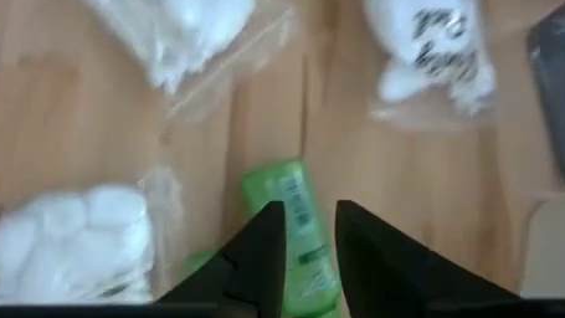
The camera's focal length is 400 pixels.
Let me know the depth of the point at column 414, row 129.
about 0.262 m
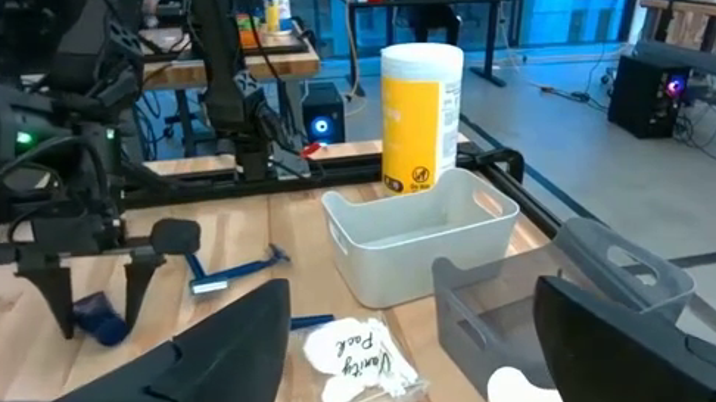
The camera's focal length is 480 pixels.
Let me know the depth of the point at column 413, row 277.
about 0.487 m
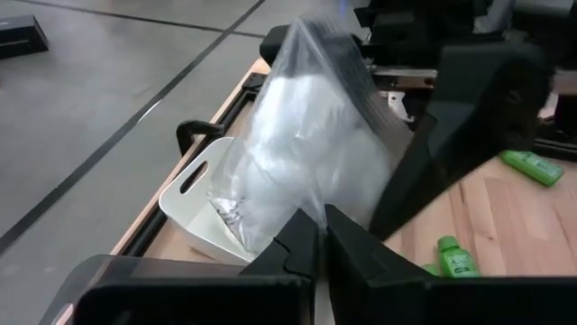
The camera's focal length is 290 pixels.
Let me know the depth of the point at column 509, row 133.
about 0.120 m
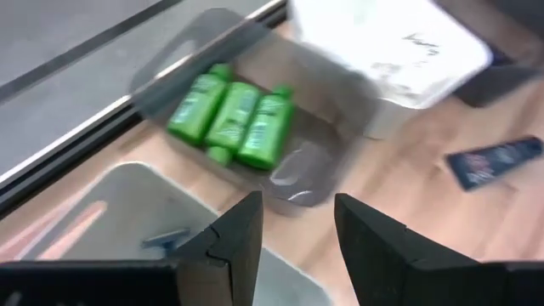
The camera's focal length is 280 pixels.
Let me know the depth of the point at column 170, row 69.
about 0.270 m
